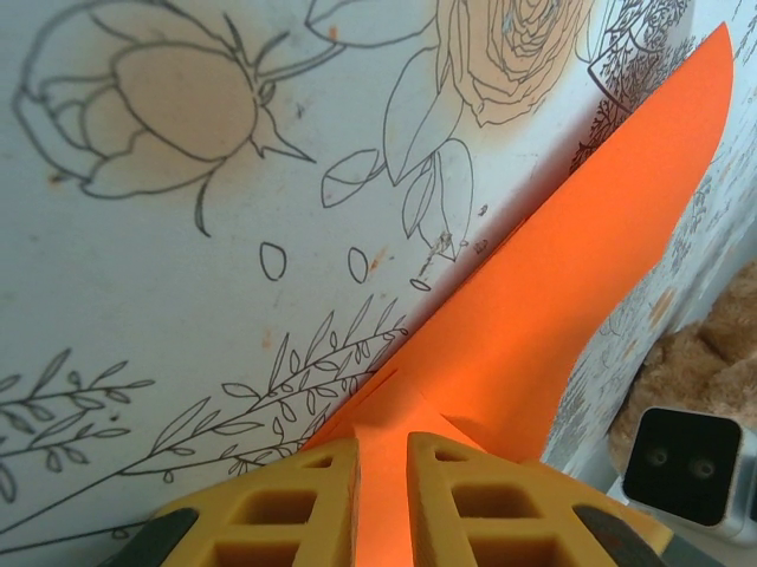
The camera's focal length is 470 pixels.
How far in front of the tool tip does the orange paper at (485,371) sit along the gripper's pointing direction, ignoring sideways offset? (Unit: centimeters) 2.8
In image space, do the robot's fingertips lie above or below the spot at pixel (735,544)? Above.
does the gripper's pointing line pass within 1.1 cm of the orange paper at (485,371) No.
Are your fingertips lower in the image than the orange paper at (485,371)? Yes.
